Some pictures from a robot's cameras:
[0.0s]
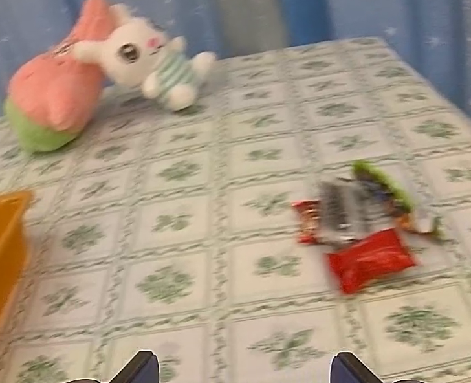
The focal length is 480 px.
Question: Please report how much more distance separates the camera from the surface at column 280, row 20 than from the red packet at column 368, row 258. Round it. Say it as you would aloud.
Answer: forty-eight centimetres

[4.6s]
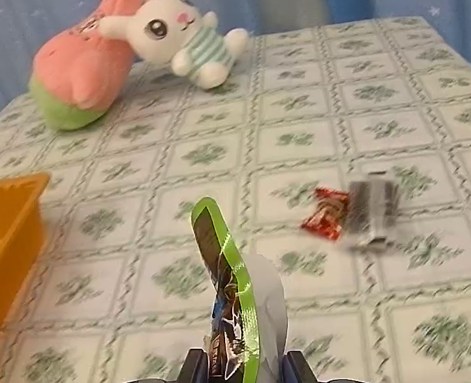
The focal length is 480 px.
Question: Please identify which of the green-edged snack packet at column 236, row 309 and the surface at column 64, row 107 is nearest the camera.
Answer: the green-edged snack packet at column 236, row 309

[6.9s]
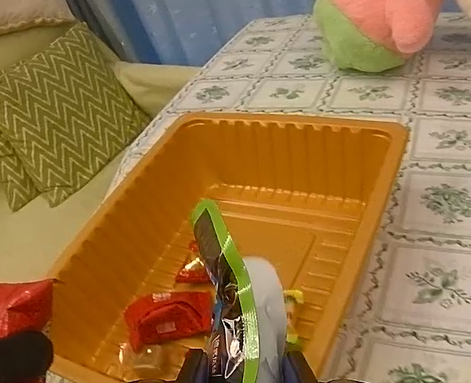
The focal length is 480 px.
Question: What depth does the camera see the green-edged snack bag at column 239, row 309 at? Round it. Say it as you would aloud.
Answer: fourteen centimetres

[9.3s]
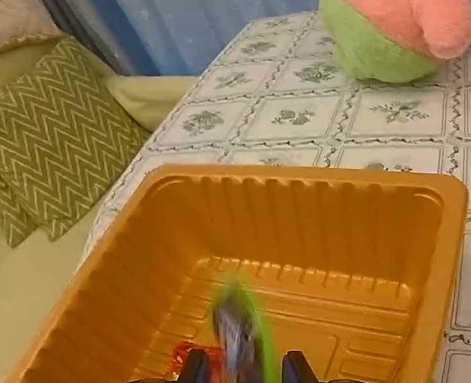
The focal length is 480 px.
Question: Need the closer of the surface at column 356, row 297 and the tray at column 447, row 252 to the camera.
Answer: the tray at column 447, row 252

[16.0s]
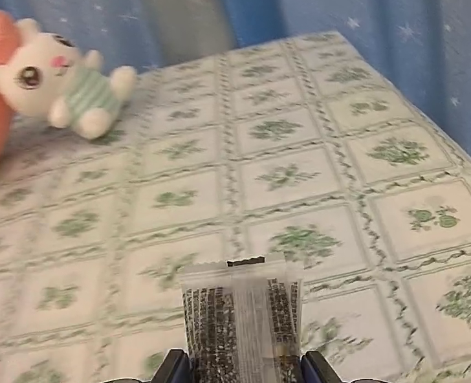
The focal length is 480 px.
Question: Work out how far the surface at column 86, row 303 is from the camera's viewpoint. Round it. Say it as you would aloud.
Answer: thirty-six centimetres

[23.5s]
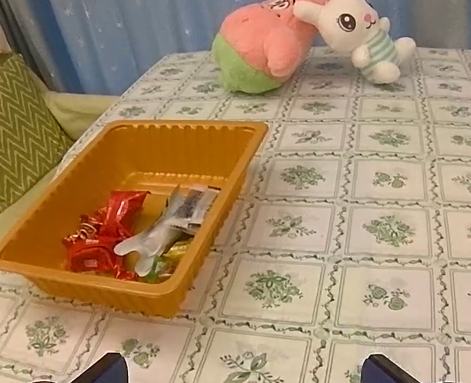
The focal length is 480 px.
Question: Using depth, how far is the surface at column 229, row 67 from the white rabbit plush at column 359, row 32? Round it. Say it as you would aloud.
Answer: twenty-one centimetres

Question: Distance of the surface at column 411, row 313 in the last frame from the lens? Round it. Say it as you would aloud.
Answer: thirty-eight centimetres

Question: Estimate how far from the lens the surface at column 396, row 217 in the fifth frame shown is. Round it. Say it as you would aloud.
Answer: thirty-six centimetres

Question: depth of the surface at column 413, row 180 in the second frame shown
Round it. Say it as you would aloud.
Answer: forty-three centimetres

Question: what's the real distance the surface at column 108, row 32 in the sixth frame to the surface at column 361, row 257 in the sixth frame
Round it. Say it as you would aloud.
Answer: one hundred twenty-one centimetres

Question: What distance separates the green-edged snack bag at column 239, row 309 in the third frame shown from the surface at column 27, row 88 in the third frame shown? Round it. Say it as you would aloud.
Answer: one hundred eighteen centimetres

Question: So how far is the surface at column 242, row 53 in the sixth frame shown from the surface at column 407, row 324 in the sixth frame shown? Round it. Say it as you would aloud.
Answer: forty-nine centimetres

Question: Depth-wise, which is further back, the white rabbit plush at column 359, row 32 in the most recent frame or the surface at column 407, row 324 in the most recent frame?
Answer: the white rabbit plush at column 359, row 32 in the most recent frame

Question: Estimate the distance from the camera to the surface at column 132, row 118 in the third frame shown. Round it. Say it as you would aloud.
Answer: one hundred thirty-one centimetres

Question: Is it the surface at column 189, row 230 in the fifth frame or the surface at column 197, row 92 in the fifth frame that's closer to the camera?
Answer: the surface at column 189, row 230 in the fifth frame

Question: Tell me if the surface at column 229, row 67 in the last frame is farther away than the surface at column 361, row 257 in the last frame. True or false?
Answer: true

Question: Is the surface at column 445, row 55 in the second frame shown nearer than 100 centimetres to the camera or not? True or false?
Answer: true

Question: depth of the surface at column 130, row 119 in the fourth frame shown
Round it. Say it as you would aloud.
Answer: one hundred twenty-one centimetres

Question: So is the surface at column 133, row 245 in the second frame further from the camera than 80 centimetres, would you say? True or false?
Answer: false

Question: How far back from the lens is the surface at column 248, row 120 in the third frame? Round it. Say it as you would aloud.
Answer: forty-three centimetres

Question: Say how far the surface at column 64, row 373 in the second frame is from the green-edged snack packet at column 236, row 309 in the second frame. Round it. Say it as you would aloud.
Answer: twenty-seven centimetres

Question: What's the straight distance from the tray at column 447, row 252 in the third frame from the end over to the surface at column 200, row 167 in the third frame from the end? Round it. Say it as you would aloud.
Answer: eighteen centimetres

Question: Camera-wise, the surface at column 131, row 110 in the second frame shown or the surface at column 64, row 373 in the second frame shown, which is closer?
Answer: the surface at column 64, row 373 in the second frame shown

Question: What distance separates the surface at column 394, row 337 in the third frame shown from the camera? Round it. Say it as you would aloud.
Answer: thirty centimetres

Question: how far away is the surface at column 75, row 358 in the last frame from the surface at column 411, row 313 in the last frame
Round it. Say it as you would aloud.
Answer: thirty centimetres

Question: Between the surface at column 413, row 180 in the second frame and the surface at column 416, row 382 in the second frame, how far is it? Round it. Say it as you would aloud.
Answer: twenty-one centimetres

